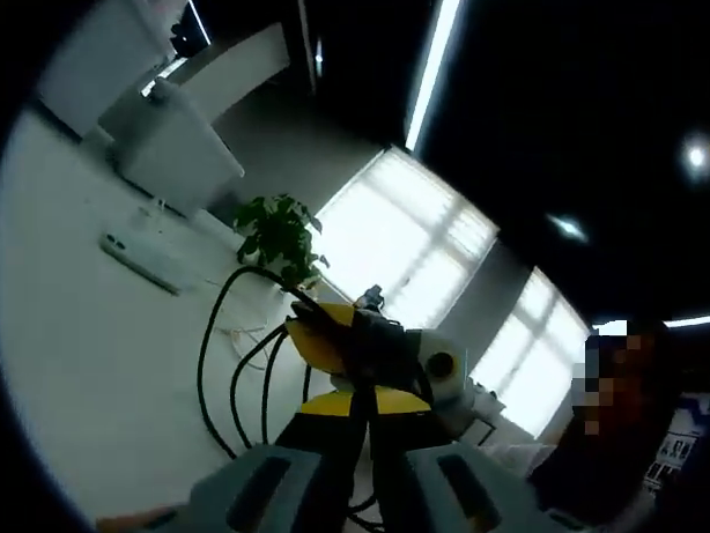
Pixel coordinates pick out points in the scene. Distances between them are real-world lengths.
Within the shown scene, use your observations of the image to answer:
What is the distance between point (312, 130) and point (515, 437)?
5324mm

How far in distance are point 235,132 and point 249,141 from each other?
1.332 ft

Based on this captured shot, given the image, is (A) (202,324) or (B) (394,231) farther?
(B) (394,231)

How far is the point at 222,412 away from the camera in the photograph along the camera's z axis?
0.170 m

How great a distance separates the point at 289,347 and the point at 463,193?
308.3 cm

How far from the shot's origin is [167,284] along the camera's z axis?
26.1 centimetres

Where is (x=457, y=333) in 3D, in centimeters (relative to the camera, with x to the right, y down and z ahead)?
(120.3, 79.2, 262.9)

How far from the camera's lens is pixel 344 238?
9.032 feet

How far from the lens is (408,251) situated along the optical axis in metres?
2.739

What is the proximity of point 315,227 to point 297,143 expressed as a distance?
8.451 feet

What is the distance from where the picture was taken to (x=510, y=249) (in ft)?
9.199

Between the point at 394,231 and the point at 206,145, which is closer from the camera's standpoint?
the point at 206,145

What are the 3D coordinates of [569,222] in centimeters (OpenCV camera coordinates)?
(253.1, -53.7, 202.5)

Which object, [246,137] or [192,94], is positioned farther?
[246,137]

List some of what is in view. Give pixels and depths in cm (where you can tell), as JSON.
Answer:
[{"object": "flat white remote", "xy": [145, 261]}, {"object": "white desktop", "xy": [81, 369]}, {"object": "leafy plant", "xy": [279, 235], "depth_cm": 88.7}]

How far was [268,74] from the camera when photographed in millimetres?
2284

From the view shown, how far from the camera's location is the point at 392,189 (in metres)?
2.862

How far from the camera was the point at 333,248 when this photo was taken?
2737mm
